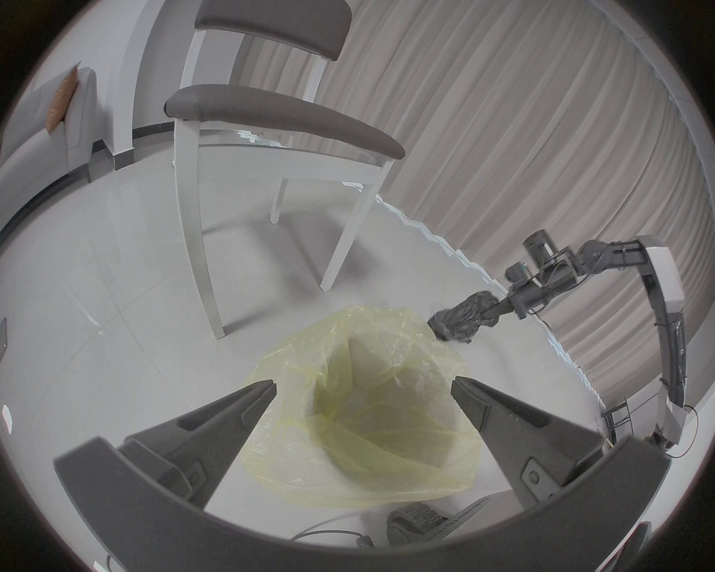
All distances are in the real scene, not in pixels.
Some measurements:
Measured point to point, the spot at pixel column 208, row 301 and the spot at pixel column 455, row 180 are 1.42 meters apart.
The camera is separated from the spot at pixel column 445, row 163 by 1.04 meters.
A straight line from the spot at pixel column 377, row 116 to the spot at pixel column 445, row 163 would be 0.56 meters long.
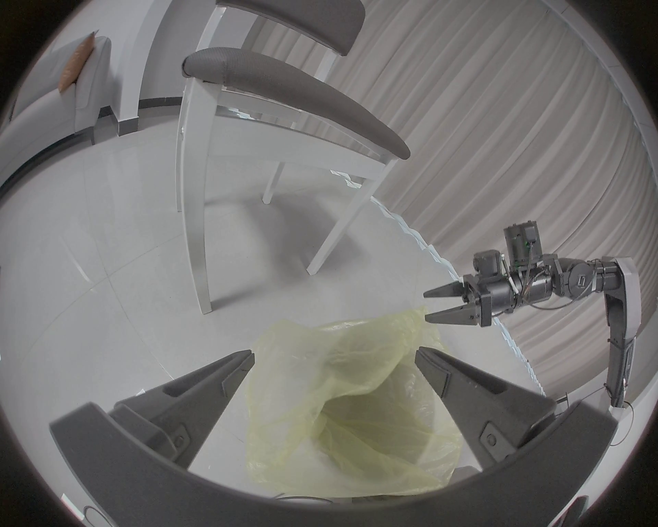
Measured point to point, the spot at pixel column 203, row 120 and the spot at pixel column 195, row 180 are 0.06 meters apart.
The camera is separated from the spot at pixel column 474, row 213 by 1.03 meters.
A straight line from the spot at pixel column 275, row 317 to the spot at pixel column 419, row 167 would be 1.29 meters long.
